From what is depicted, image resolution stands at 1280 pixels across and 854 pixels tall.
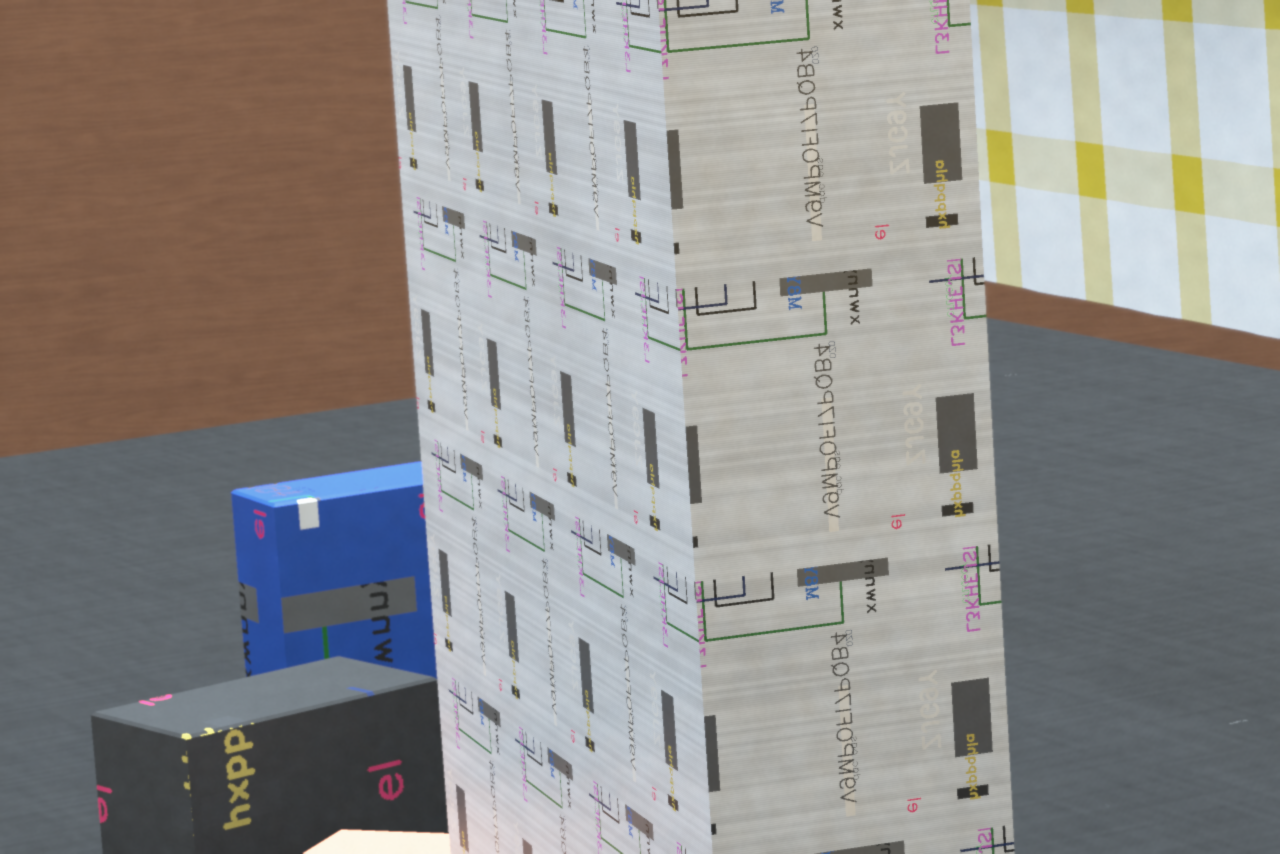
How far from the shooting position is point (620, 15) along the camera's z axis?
2.606 feet

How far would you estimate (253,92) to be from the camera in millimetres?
4083

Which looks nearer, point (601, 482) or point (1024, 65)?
point (601, 482)

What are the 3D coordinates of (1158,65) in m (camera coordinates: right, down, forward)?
(0.130, -0.091, 1.128)

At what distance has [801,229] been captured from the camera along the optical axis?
786 mm

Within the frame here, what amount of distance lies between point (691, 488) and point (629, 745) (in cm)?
7.3

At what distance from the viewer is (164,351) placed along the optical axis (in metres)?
4.106

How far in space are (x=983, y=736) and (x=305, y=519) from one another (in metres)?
0.466

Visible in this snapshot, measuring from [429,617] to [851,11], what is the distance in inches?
20.15

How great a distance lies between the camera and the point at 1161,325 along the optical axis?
4251 mm

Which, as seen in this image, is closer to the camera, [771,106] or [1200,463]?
[771,106]

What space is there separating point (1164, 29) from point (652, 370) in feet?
1.179

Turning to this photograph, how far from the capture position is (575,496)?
33.72 inches

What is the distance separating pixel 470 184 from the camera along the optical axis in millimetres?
905

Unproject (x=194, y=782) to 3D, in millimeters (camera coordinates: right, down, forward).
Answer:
(-108, 86, 1093)

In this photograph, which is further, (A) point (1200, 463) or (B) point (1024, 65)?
(A) point (1200, 463)

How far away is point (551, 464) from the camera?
0.870m
